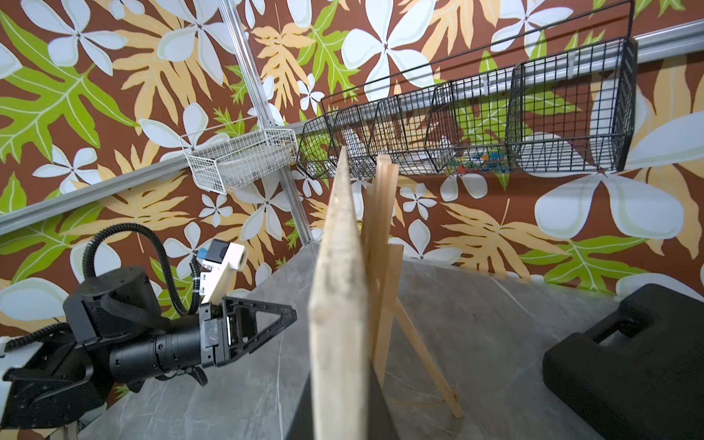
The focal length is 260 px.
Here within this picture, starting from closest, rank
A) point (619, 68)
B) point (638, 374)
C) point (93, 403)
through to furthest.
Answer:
point (93, 403), point (638, 374), point (619, 68)

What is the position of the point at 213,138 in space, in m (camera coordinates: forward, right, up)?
(0.749, -0.405, 0.223)

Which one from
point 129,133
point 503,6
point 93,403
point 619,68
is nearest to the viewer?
point 93,403

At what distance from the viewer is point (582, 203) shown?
1.584 feet

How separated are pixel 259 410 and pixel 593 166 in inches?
27.65

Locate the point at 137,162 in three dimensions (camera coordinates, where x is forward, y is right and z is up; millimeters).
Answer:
(614, -520, 131)

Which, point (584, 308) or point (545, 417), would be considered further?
point (584, 308)

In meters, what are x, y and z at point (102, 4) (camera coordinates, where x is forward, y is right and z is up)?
(0.541, -0.541, 0.435)

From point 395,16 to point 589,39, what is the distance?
0.31 m

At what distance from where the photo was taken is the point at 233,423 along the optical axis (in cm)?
46.3

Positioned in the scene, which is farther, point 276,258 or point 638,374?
point 276,258

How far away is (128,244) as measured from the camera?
2.009 ft

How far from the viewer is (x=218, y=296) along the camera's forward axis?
332 mm

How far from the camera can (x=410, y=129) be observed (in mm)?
601

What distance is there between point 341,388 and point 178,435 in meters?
0.61

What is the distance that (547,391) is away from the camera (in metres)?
0.39

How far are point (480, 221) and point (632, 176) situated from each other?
245 millimetres

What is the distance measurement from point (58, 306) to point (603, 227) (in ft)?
3.53

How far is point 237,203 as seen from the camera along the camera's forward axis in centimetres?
82.6

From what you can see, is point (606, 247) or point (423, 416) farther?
point (606, 247)

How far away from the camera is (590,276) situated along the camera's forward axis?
0.53m

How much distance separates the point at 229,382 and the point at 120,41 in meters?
0.74

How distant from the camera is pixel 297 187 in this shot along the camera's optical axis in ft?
3.16
